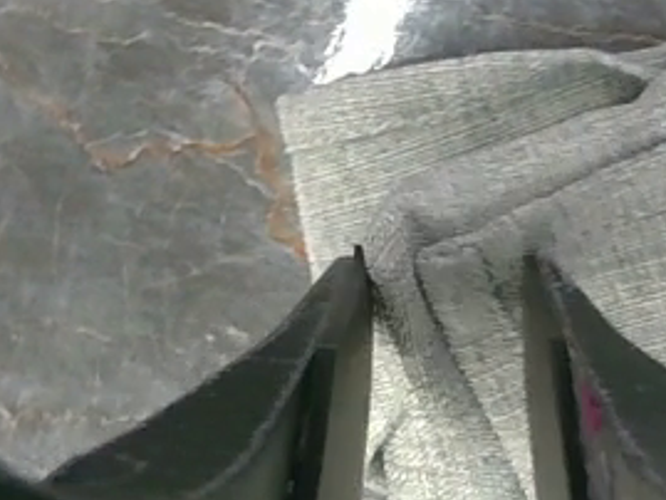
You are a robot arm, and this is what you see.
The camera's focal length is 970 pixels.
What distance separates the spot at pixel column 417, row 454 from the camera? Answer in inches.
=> About 7 in.
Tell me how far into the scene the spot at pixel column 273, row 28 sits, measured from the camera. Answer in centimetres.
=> About 19 cm.
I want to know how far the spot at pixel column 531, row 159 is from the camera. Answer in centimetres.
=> About 15 cm.
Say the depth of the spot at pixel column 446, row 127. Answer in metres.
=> About 0.16 m.
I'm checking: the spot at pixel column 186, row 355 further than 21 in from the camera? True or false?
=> False.
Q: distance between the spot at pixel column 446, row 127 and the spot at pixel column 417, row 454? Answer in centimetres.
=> About 6 cm.
